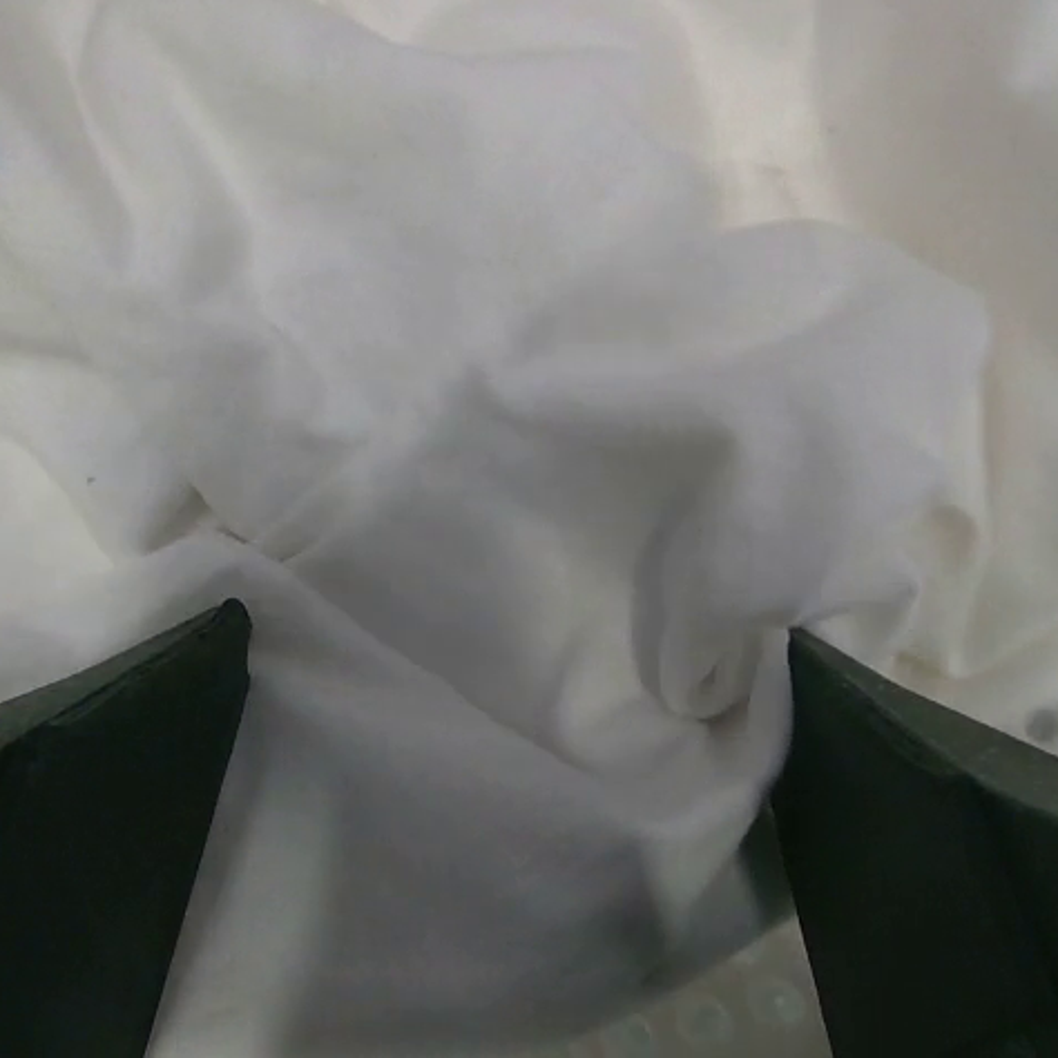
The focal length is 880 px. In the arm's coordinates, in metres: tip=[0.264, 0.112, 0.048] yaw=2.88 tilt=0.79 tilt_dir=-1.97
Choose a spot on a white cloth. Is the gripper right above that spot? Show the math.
White cloth: at (358, 286)
Spot straight below the gripper: (495, 631)
Gap right in the image ≈ -0.023 m
Gap up in the image ≈ 0.057 m
Image right, in the arm's axes = (cos(yaw), sin(yaw)) = (cos(2.88), sin(2.88)) = (-0.966, 0.259)
Image up, in the arm's axes = (-sin(yaw), cos(yaw)) = (-0.259, -0.966)
Move = gap right × image right + gap up × image up = -0.023 × (-0.966, 0.259) + 0.057 × (-0.259, -0.966) = (0.007, -0.061) m
Target = tip + move = (0.264, 0.112) + (0.007, -0.061) = (0.271, 0.051) m
Length of the move = √(0.007² + (-0.061)²) = 0.061 m
Lined up (within 0.02 m)? 0.061 ≥ 0.02, so no
